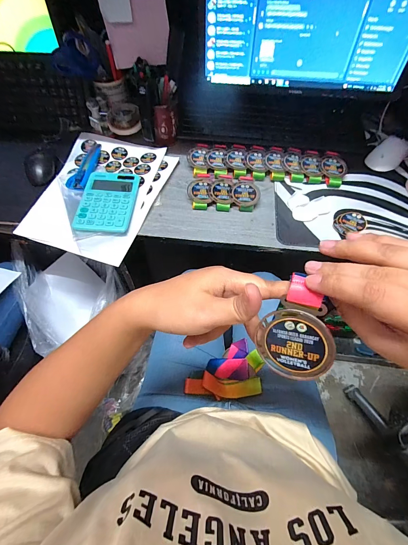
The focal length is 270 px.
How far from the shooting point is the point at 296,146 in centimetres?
61.0

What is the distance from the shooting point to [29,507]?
211mm

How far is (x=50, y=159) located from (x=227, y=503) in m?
0.676

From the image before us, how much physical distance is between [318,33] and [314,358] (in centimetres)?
64.7

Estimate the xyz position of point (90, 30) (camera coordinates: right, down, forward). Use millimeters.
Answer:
(-238, -504, 568)

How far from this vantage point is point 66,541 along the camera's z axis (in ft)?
0.642

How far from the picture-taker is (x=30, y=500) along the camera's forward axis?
8.52 inches

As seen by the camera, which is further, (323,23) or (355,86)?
(355,86)

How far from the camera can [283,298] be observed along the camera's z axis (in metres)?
0.219

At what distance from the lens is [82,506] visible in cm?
23.8

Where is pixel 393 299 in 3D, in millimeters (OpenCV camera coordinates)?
(115, 16, 165)

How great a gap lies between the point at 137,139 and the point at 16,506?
0.676 m

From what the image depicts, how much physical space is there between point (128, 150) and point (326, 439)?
2.311ft

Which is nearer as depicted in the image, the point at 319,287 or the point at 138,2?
the point at 319,287

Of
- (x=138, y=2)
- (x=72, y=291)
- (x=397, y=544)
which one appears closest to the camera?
(x=397, y=544)

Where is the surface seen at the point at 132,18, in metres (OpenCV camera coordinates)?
(-0.141, -0.501, 0.537)

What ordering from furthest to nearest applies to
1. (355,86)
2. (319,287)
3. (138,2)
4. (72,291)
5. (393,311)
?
(72,291) > (355,86) > (138,2) > (319,287) > (393,311)

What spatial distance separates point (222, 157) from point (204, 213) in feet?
0.505

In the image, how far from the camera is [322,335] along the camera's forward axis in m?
0.211

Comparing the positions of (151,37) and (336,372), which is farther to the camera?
(336,372)

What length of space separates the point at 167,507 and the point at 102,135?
69.7 centimetres

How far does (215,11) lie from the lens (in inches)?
21.04

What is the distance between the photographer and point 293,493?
250 mm
